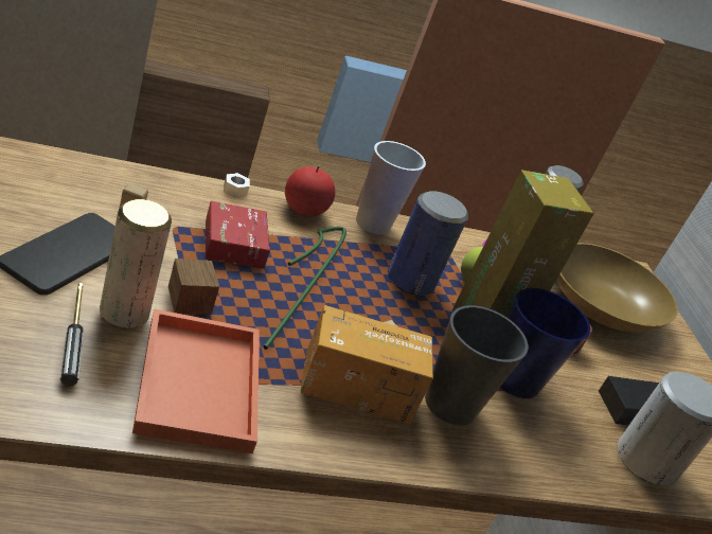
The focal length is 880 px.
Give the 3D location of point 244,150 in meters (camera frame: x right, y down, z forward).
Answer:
(-0.327, -0.340, 2.568)

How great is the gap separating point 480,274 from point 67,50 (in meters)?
1.511

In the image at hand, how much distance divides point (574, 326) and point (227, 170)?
5.675 feet

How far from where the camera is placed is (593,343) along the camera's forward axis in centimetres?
117.7

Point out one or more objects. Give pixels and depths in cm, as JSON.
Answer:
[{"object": "box", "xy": [527, 242], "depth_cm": 98.9}, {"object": "can", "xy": [427, 243], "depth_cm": 108.5}, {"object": "cup", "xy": [541, 343], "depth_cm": 97.5}, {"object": "tray", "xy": [199, 383], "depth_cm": 88.3}]

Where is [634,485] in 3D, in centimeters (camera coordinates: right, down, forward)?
(30.2, 23.8, 97.6)

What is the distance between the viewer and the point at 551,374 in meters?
1.014

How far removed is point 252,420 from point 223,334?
134mm

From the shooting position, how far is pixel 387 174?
116.2 centimetres

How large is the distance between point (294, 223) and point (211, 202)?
129 millimetres

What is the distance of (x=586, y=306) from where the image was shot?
1176 mm

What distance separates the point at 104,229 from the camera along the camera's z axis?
3.364 ft

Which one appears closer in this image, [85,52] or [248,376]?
[248,376]

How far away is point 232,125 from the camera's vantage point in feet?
8.242

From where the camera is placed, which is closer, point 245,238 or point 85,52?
point 245,238

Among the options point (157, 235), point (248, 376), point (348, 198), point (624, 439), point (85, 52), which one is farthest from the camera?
point (348, 198)

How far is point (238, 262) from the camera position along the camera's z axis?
3.491ft

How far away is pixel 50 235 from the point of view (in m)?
0.985
